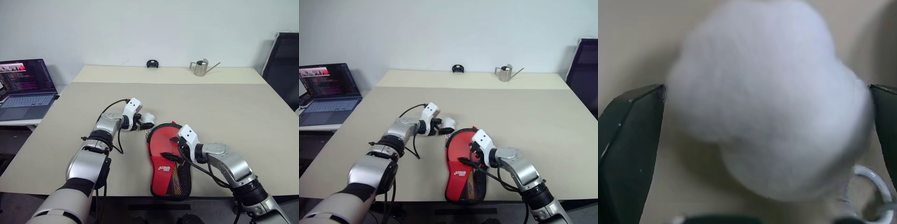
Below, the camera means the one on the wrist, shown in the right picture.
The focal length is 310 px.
the white pompom located at <770, 102>, width
Answer in mm. A rough figure will do. Reply in plain English. Answer: About 60 mm.
